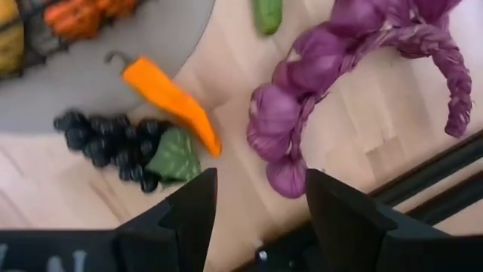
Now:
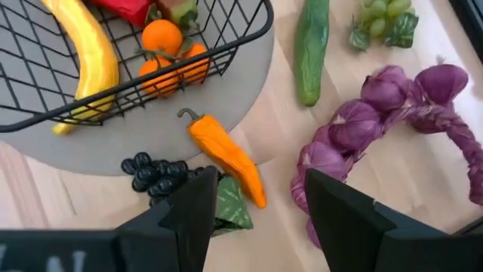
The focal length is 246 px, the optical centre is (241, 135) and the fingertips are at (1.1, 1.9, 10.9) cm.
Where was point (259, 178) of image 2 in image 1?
[212, 124]
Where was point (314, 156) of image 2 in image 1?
[262, 104]
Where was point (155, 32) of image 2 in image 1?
out of view
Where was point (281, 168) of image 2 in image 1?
[239, 110]
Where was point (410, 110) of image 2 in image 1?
[390, 34]
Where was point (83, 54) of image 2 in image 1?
out of view
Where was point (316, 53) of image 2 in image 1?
out of view
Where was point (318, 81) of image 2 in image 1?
[277, 0]
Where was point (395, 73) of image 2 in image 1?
out of view
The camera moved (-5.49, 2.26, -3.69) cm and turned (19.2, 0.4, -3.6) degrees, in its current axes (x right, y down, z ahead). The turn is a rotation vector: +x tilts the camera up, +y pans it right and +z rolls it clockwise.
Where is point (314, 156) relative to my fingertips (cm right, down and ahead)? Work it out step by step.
Match in image 1: (262, 104)
Lens distortion: small
With the camera's turn undone = (262, 104) rotated by (-19.2, -0.4, 3.6) degrees = (260, 189)
Disparity in x = 260 - 314 = -54 px
Pixels from centre = 260 - 241 = 19 px
Depth = (focal length × move right - pixels from centre × move ahead) / disparity = (246 × (-5.49) - 19 × (-3.69)) / (-54) = (-1350.54 - (-70.11)) / (-54) = -1280.43 / (-54) = 23.7 cm
Right of the camera = (x - centre x) × depth / focal length = (314 - 241) × 23.7 / 246 = 7.0 cm
Down from the camera = (y - centre y) × depth / focal length = (156 - 135) × 23.7 / 246 = 2.0 cm
From the fingertips = (right, down, depth) - fingertips = (7.0, 2.0, 23.7) - (1.1, 1.9, 10.9) = (5.9, 0.1, 12.8) cm
If I closed now, would that point be between the fingertips? no
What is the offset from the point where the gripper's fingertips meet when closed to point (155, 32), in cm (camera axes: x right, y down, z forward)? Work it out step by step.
Match in image 1: out of view, so can't triangulate
Depth by eye ≈ 27.0 cm
Right of the camera = (x - centre x) × depth / focal length = (155 - 241) × 27.0 / 246 = -9.4 cm
Down from the camera = (y - centre y) × depth / focal length = (32 - 135) × 27.0 / 246 = -11.3 cm
From the fingertips = (right, down, depth) - fingertips = (-9.4, -11.3, 27.0) - (1.1, 1.9, 10.9) = (-10.5, -13.2, 16.1) cm
If I closed now, would that point be between the fingertips? no
